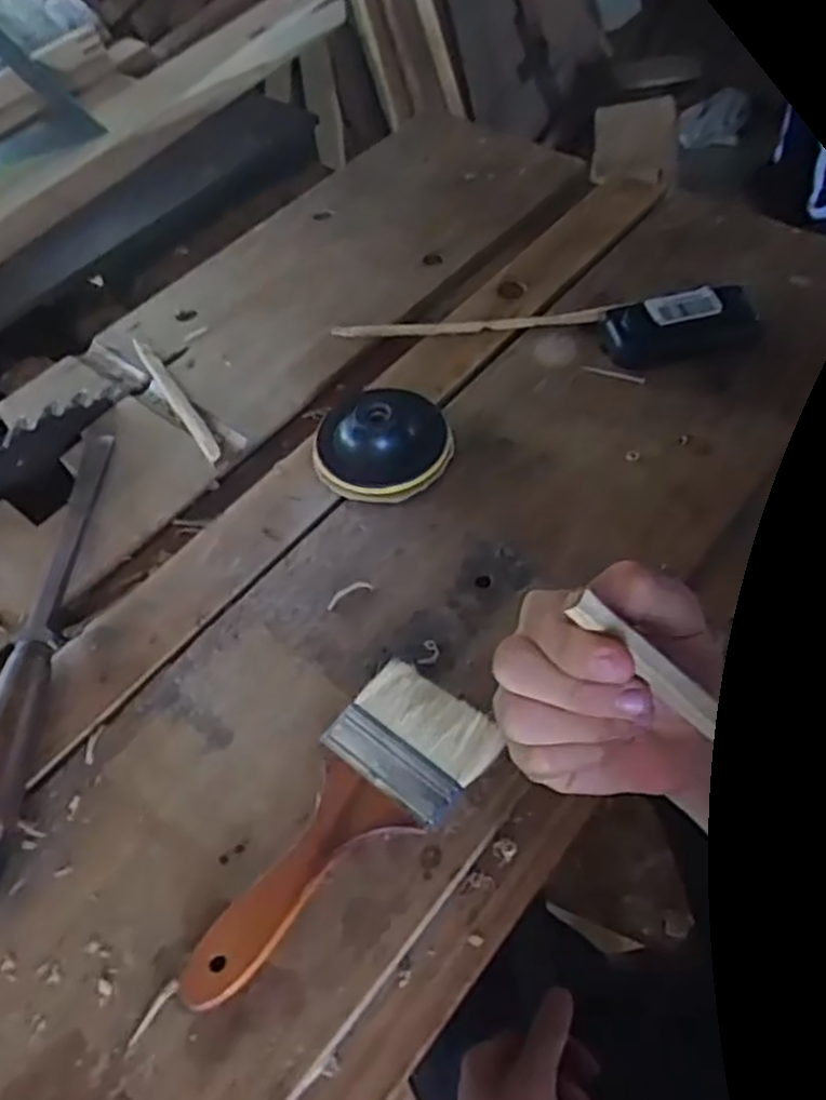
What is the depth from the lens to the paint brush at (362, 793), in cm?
39.9
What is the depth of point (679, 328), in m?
0.561
